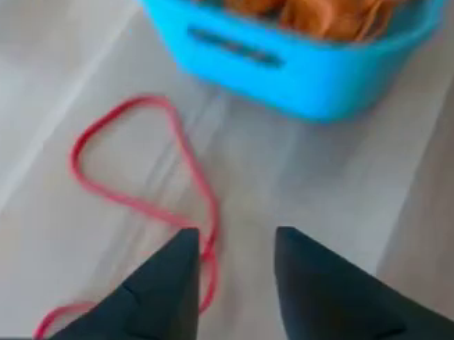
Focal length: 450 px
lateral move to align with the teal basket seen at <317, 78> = Right 2 centimetres
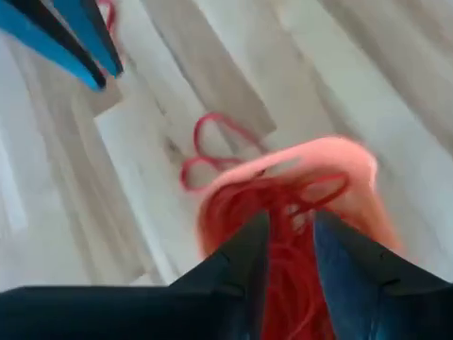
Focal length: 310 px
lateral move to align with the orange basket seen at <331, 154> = Right 4 centimetres
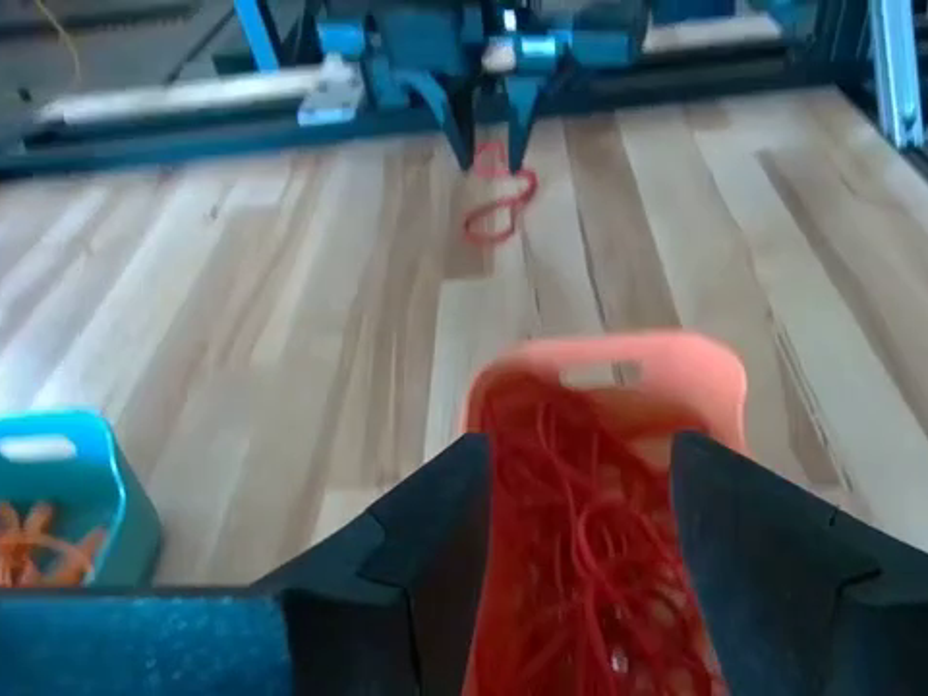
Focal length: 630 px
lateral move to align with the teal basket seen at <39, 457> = Left 22 centimetres
